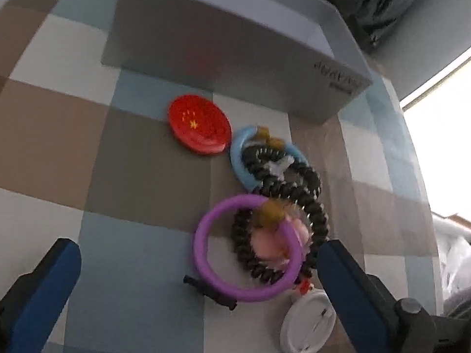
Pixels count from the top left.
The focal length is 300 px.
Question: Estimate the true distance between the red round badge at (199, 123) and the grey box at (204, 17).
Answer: 6.1 cm

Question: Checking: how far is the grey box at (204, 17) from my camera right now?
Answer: 14.5 cm

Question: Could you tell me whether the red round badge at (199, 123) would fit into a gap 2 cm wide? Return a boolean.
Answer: false

